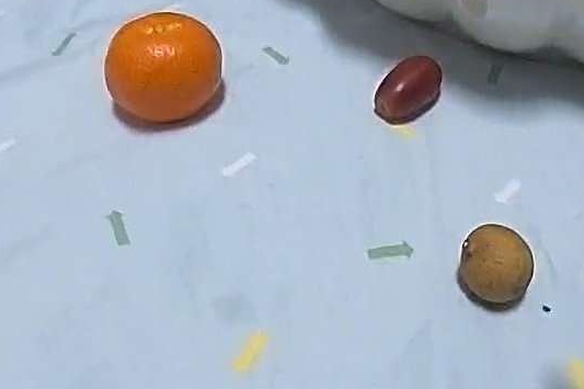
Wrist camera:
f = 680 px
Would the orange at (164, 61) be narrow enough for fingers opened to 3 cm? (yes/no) No.
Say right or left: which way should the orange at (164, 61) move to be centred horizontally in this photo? Right.
